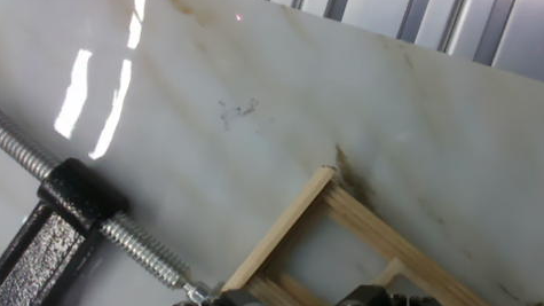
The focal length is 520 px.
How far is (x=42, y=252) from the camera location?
0.965 feet

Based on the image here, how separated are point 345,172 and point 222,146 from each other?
6.9 cm

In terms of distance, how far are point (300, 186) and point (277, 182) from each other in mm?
13

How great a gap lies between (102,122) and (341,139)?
13.6cm

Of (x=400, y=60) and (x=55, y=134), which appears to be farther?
(x=55, y=134)

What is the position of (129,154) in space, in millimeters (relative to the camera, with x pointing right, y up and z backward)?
(-79, -1, -298)

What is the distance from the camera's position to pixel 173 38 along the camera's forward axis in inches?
11.35

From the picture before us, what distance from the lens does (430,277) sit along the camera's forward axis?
253 millimetres

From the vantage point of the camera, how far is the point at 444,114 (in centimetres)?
25.8

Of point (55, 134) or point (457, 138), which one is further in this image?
point (55, 134)

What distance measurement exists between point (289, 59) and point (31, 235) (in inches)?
6.70

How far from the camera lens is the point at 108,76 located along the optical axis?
29.8 centimetres

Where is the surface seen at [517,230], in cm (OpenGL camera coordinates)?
(12.4, -3.9, -25.4)

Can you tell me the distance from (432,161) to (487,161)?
27 millimetres

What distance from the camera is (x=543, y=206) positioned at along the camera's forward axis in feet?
0.82

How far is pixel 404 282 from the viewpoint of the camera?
26.1 cm

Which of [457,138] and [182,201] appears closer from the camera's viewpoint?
[457,138]

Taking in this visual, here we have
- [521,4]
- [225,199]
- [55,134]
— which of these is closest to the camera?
[521,4]

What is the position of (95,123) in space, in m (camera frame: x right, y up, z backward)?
(-0.099, 0.017, -0.301)

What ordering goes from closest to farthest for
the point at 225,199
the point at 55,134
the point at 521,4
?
the point at 521,4
the point at 225,199
the point at 55,134

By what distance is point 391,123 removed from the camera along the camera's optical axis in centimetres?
26.5

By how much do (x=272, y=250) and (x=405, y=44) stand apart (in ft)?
0.41

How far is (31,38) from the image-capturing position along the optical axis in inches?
12.09
